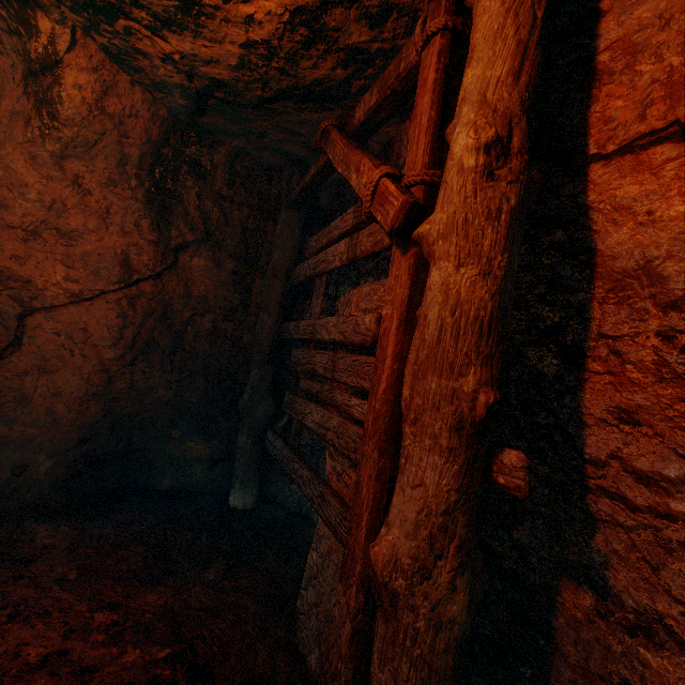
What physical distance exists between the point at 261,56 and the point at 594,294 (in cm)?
322

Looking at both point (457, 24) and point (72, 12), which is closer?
point (457, 24)

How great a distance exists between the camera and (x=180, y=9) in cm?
263

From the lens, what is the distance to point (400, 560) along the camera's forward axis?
129cm

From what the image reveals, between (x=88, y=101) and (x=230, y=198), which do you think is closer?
(x=88, y=101)

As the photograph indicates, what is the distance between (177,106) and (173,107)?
61mm

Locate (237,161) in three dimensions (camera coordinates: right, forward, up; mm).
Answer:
(-1401, 4551, 2410)

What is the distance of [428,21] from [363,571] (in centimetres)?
296

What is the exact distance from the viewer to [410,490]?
1345 mm

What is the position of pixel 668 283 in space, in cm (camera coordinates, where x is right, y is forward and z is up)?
(126, 132, 23)

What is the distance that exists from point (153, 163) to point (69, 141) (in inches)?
31.4

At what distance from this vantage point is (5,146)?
130 inches

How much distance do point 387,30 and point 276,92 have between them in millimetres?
1239

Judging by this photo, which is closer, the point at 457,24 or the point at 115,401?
the point at 457,24

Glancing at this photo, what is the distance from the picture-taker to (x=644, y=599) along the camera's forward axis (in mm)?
1400

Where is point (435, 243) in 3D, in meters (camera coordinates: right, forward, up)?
(0.38, 1.41, 0.41)

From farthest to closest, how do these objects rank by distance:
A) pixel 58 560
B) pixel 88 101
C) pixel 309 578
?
1. pixel 88 101
2. pixel 58 560
3. pixel 309 578

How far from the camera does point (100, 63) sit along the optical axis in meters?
3.32

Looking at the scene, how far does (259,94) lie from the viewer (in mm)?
3432

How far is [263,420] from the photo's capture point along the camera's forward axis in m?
4.40

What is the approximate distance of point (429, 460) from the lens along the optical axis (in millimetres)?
1325

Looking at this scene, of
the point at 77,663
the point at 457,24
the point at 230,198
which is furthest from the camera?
the point at 230,198

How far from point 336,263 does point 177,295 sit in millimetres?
2352
